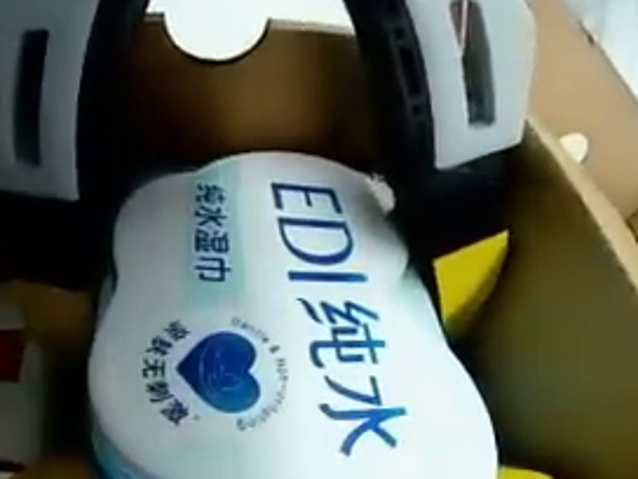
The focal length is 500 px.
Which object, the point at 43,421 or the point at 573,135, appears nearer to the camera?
the point at 43,421

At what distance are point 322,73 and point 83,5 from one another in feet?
0.256

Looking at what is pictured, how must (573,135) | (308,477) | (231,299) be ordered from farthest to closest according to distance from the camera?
(573,135), (231,299), (308,477)

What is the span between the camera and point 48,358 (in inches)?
4.25

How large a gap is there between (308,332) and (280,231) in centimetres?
2.7

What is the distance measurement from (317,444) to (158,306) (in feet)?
0.131

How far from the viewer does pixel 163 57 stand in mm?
123

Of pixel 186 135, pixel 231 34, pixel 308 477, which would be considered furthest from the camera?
pixel 231 34

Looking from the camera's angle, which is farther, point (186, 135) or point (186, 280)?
point (186, 135)

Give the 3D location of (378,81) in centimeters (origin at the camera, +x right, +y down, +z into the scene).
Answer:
(1.2, -3.0, 9.1)

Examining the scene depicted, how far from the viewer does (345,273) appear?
4.15 inches

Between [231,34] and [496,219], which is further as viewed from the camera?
[231,34]

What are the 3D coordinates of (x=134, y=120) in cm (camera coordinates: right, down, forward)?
(-5.3, -3.4, 13.4)

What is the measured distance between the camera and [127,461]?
71 millimetres

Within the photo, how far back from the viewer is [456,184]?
0.332ft

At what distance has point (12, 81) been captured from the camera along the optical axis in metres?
0.073

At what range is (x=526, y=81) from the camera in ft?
0.297

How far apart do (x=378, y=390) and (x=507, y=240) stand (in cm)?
5.2

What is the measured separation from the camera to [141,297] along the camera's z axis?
0.303 ft

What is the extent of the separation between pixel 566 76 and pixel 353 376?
0.137 meters

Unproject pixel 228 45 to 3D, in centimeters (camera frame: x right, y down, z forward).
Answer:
(-5.8, -12.7, 30.5)

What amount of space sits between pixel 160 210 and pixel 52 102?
40 millimetres

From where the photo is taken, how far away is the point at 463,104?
0.091 metres
